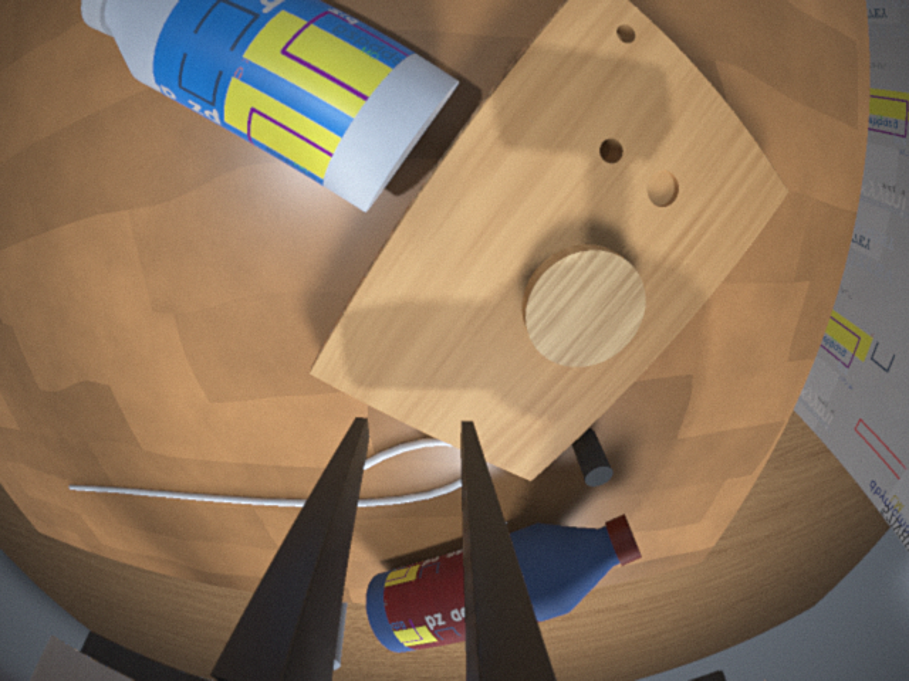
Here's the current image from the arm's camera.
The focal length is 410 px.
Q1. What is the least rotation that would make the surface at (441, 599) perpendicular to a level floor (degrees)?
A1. 25 deg

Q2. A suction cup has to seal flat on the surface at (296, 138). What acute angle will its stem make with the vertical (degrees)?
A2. 32 deg

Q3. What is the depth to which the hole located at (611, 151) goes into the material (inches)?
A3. 0.5 inches

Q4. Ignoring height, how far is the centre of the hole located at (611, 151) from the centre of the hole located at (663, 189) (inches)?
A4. 1.0 inches

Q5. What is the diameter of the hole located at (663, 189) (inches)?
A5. 0.5 inches

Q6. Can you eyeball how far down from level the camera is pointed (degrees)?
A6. 61 deg

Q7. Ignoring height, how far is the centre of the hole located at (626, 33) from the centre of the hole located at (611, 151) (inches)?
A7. 1.7 inches

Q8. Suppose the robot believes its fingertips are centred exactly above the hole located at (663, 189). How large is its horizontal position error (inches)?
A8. 4.4 inches

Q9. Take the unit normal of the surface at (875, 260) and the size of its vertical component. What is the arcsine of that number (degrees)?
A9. 0 deg

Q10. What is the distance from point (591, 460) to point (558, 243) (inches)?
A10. 4.2 inches

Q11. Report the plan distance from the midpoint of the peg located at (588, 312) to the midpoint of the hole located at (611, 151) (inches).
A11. 2.3 inches

